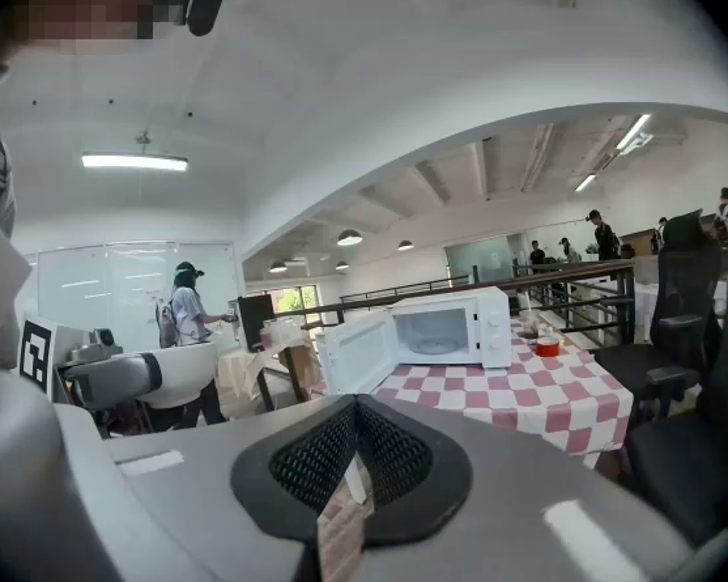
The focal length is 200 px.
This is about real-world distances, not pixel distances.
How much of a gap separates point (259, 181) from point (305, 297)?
3217mm

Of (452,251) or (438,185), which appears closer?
(438,185)

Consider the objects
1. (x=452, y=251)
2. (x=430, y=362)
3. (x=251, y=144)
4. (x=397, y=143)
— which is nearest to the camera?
(x=430, y=362)

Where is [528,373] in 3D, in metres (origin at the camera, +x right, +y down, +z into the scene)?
(0.520, 0.258, 0.491)

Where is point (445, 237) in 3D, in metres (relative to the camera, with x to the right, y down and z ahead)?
(2.344, -1.547, 5.369)

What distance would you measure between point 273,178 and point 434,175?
3.524 metres

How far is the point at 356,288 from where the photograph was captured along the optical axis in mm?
5719

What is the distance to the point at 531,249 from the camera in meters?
4.222

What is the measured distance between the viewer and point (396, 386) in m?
0.631

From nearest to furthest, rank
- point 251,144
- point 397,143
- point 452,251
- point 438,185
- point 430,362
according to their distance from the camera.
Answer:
1. point 430,362
2. point 397,143
3. point 251,144
4. point 438,185
5. point 452,251

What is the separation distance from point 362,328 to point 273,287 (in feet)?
15.971

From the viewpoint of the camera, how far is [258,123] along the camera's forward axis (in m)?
1.920

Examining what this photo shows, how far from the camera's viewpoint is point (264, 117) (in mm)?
1850

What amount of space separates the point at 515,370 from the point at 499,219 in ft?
18.073

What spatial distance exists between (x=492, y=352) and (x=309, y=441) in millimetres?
682

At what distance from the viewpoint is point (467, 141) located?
128.1 centimetres

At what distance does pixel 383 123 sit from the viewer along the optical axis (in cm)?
151.0

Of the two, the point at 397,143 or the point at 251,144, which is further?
the point at 251,144

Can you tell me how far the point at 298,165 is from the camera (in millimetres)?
2166

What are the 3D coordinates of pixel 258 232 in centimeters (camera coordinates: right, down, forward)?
(-167.6, -93.9, 281.9)

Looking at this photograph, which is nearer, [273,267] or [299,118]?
[299,118]

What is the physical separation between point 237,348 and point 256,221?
2142mm

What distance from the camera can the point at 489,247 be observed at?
489.9 cm
